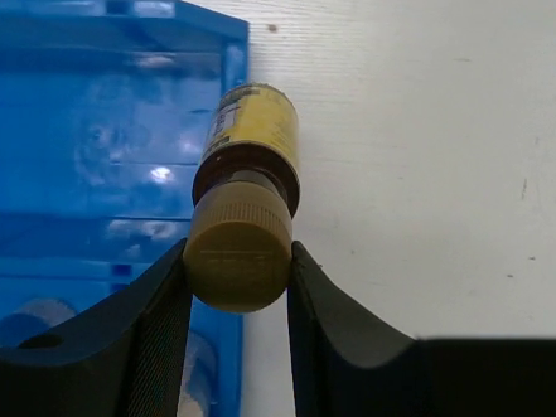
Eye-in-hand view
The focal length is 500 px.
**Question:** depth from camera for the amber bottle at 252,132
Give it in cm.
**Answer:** 18.4 centimeters

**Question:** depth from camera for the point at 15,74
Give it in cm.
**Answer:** 35.5 centimeters

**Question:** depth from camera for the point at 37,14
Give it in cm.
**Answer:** 24.9 centimeters

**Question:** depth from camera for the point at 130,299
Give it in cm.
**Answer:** 9.7 centimeters

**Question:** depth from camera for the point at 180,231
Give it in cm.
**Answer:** 35.4 centimeters

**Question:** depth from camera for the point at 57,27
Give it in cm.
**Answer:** 27.7 centimeters

